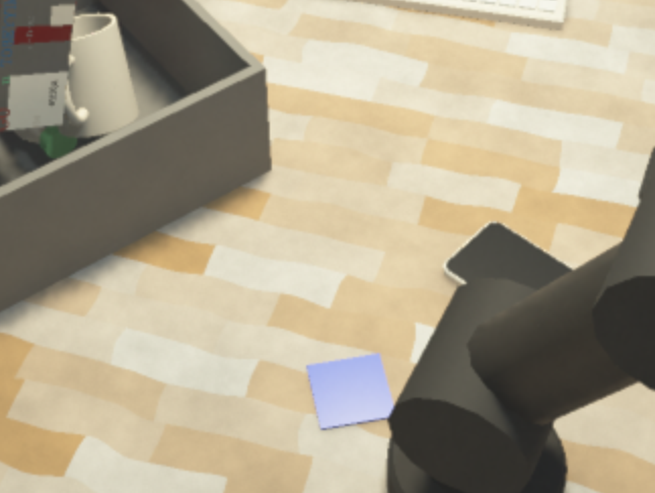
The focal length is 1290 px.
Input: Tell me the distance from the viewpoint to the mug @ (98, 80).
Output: approx. 104.7 cm
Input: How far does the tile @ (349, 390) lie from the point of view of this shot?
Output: approx. 97.4 cm
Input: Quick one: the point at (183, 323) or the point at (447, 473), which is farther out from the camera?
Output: the point at (183, 323)
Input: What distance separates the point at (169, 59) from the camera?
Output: approx. 118.4 cm
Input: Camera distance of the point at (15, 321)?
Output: approx. 102.0 cm
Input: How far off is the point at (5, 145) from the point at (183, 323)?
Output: approx. 26.2 cm
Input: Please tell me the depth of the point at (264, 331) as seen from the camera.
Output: approx. 101.2 cm
